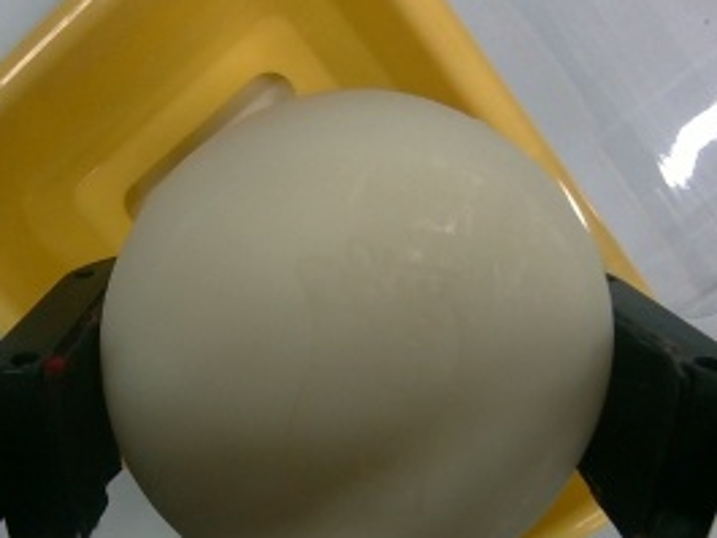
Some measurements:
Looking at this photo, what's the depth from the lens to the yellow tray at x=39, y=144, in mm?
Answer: 105 millimetres
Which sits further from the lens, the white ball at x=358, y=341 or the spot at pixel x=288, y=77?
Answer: the spot at pixel x=288, y=77
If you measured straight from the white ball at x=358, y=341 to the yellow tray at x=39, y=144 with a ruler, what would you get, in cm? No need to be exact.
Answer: 8 centimetres
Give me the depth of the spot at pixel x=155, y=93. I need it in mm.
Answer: 116 millimetres
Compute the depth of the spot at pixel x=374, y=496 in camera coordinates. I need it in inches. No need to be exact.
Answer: 3 inches
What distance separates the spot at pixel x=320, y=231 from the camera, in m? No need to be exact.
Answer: 0.07 metres
